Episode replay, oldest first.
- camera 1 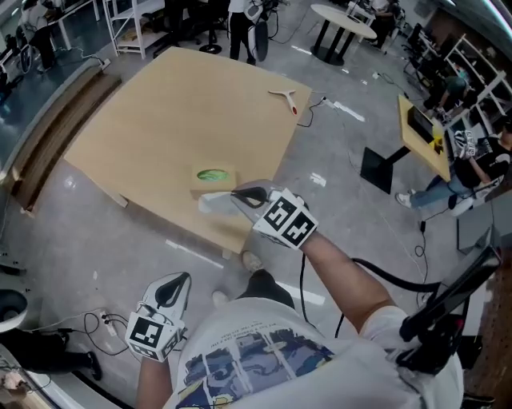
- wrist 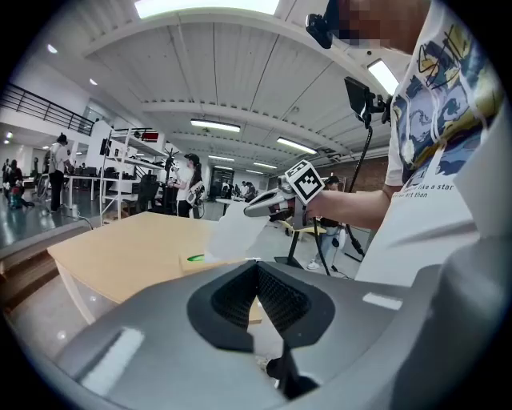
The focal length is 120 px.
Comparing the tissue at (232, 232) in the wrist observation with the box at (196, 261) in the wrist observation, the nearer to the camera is the tissue.
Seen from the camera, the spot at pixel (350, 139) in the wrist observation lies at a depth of 244 centimeters.
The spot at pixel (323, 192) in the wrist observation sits 27 centimeters from the camera.
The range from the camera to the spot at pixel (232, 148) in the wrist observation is 452 centimeters.
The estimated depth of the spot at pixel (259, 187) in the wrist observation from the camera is 546 centimeters.
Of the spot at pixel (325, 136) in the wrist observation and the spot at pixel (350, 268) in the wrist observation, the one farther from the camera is the spot at pixel (325, 136) in the wrist observation.
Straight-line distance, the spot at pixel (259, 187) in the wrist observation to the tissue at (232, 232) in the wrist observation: 521 centimeters.
